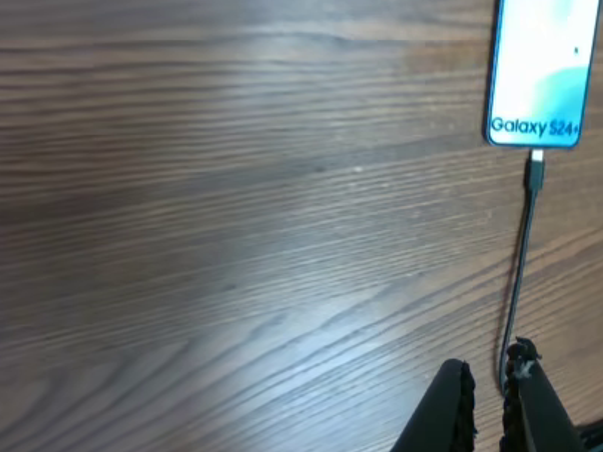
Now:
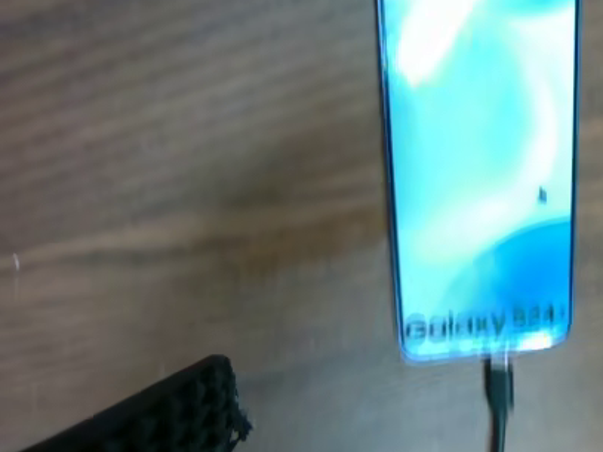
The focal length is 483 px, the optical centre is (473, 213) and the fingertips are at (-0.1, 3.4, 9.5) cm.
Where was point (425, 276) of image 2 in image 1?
[508, 89]
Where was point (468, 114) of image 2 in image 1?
out of view
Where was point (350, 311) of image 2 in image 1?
[458, 106]
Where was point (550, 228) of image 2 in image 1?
[577, 72]
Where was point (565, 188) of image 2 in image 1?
[588, 48]
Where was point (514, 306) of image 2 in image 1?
[552, 118]
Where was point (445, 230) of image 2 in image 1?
[523, 60]
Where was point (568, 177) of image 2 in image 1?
[590, 40]
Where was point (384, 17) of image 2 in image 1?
out of view
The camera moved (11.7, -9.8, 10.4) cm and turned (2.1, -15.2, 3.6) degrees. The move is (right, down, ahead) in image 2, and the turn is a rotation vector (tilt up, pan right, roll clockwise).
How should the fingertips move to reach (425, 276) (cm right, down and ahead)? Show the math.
In image 1: (508, 89)
Lens distortion: small
With the camera's turn undone = (508, 89) rotated by (-2.1, 15.2, -3.6) degrees = (634, 95)
Disparity in x = 634 - 425 = 209 px
Pixels from centre = 634 - 473 = 161 px
Depth = (focal length · move right - pixels from centre · move ahead) / disparity = (483 · 11.7 - 161 · 10.4) / 209 = (5651.1 - 1674.4) / 209 = 3976.7 / 209 = 19.0 cm
Right of the camera = (x - centre x) · depth / focal length = (425 - 473) · 19.0 / 483 = -1.9 cm
Down from the camera = (y - centre y) · depth / focal length = (276 - 213) · 19.0 / 483 = 2.5 cm
From the fingertips = (right, down, depth) - fingertips = (-1.9, 2.5, 19.0) - (-0.1, 3.4, 9.5) = (-1.8, -0.9, 9.5) cm
Between the fingers? no
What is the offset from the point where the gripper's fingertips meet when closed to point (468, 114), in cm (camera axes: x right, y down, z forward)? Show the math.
In image 1: out of view, so can't triangulate
Depth by eye ≈ 18.2 cm
Right of the camera = (x - centre x) · depth / focal length = (468 - 473) · 18.2 / 483 = -0.2 cm
Down from the camera = (y - centre y) · depth / focal length = (114 - 213) · 18.2 / 483 = -3.7 cm
From the fingertips = (right, down, depth) - fingertips = (-0.2, -3.7, 18.2) - (-0.1, 3.4, 9.5) = (-0.1, -7.1, 8.7) cm
Between the fingers? no
